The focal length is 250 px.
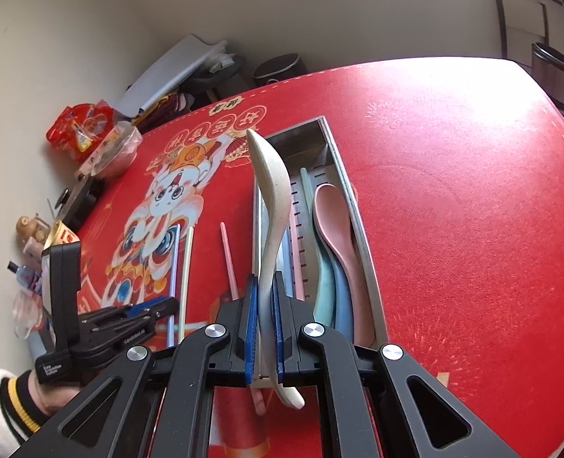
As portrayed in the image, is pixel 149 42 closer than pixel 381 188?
No

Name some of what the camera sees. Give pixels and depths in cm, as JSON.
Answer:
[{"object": "beige spoon", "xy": [272, 205], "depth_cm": 12.1}, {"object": "pink spoon", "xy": [332, 218], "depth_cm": 20.8}, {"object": "green spoon", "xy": [323, 290], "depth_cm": 19.2}, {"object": "metal tray", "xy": [365, 254], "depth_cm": 17.4}]

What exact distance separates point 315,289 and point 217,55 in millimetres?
1132

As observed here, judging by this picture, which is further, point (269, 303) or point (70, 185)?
point (70, 185)

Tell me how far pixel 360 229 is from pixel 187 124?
1.851 feet

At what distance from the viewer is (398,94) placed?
31.9 centimetres

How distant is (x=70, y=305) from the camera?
131mm

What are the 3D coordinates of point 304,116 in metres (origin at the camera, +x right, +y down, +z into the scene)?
(0.038, -0.182, 0.376)

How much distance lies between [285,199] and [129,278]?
33.4 cm

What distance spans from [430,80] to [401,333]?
1.276ft

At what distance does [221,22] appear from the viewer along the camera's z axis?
35.43 inches

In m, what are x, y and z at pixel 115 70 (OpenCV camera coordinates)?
(-0.790, -0.769, 0.821)

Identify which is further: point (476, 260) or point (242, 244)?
point (242, 244)

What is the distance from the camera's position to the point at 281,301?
96 mm

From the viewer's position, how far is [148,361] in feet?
0.20

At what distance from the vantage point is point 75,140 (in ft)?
2.01

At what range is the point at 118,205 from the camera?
1.647 feet

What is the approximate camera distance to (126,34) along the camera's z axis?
32.15 inches
